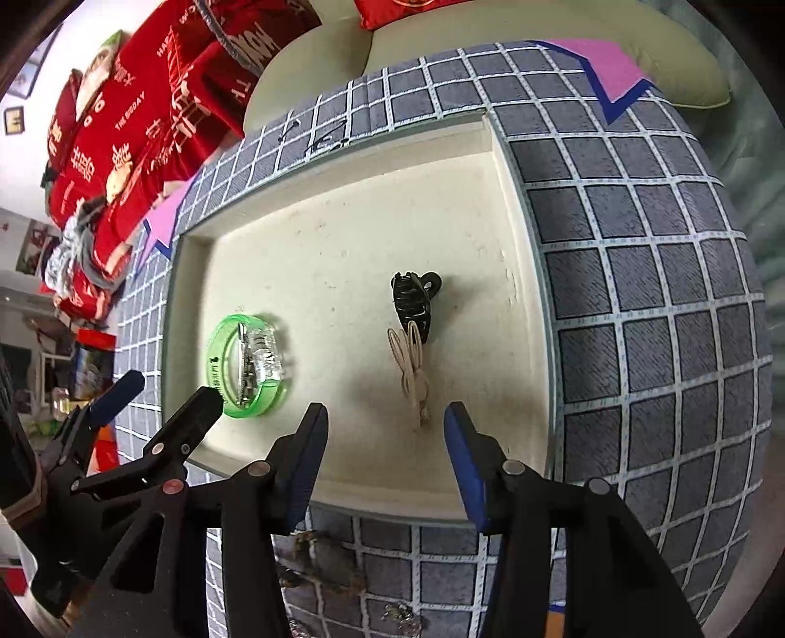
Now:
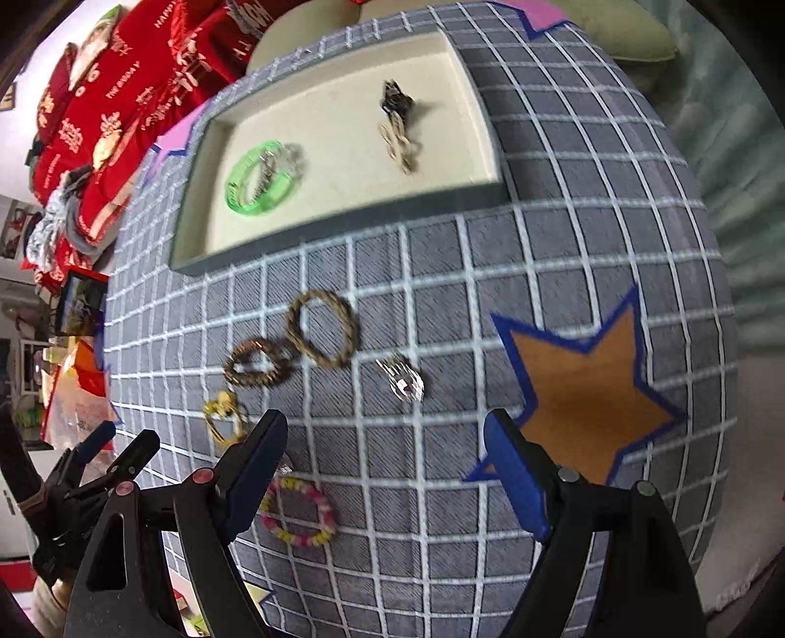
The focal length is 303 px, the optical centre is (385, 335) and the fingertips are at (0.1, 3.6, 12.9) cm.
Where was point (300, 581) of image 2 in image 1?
out of view
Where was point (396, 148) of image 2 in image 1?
[411, 380]
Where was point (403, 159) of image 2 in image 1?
[419, 409]
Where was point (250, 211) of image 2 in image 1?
[236, 413]
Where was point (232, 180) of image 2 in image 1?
[213, 351]
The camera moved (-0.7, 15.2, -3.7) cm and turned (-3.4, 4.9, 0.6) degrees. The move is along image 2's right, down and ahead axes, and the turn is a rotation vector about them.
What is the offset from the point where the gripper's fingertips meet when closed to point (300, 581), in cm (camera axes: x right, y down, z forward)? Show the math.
In image 1: out of view, so can't triangulate
Depth by eye ~ 19.4 cm
Right of the camera ~ -7.6 cm
Down from the camera ~ 21.9 cm
From the fingertips = (right, down, depth) - fingertips = (-7.6, 21.9, 19.4) - (0.1, 3.6, 12.9) = (-7.7, 18.3, 6.5) cm
Between the fingers? no
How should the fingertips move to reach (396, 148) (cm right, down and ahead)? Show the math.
In image 1: (411, 380)
Lens distortion: too large to triangulate
Depth by eye ~ 19.2 cm
Right of the camera ~ 0.9 cm
Down from the camera ~ -13.7 cm
From the fingertips = (right, down, depth) - fingertips = (0.9, -13.7, 19.2) - (0.1, 3.6, 12.9) = (0.8, -17.3, 6.3) cm
Between the fingers? no
